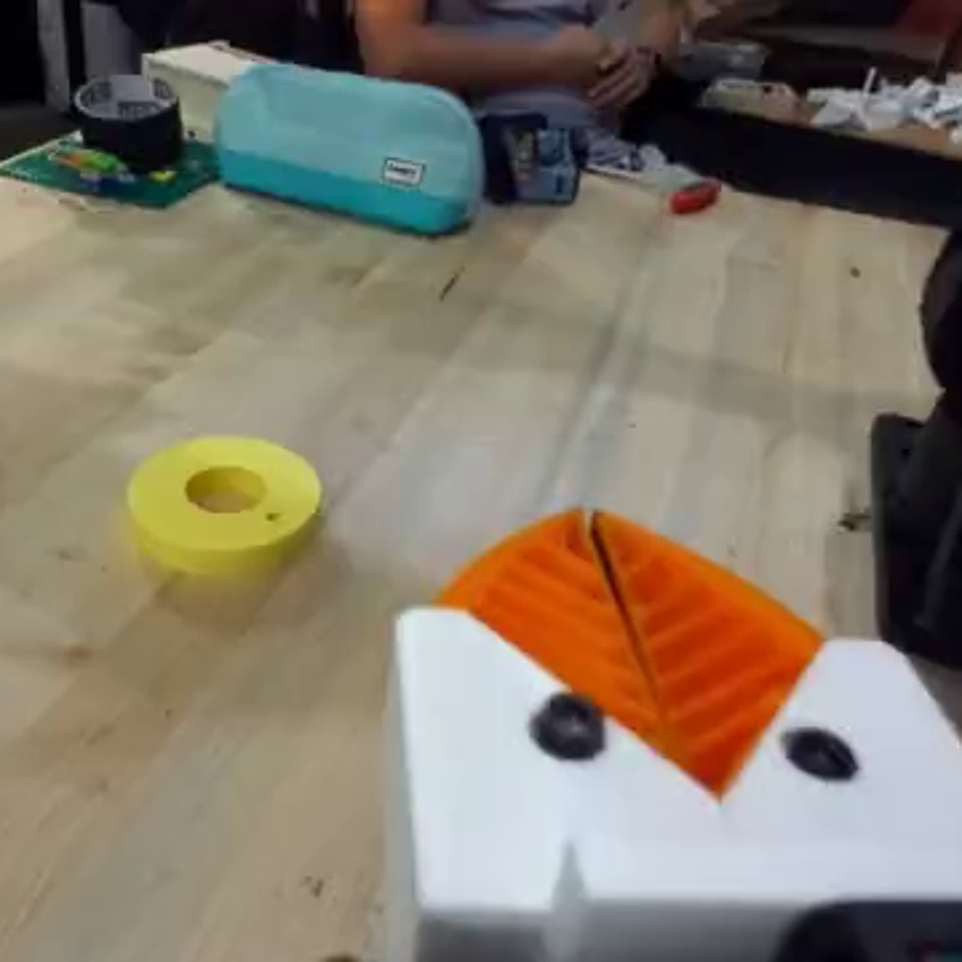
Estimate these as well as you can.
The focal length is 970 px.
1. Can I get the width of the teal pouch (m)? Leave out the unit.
0.101
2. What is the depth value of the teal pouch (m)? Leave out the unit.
0.764
